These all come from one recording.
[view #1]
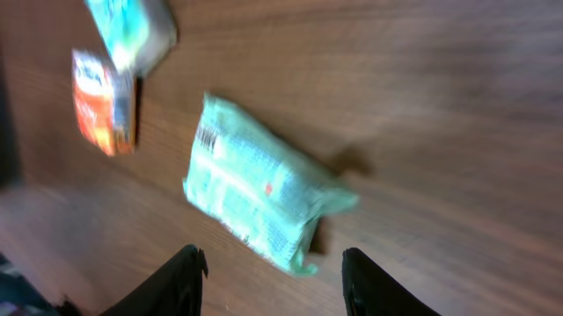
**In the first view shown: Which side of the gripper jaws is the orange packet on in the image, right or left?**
left

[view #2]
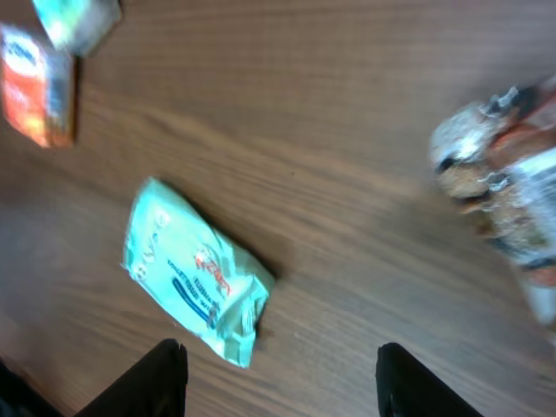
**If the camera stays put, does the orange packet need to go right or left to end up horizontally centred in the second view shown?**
right

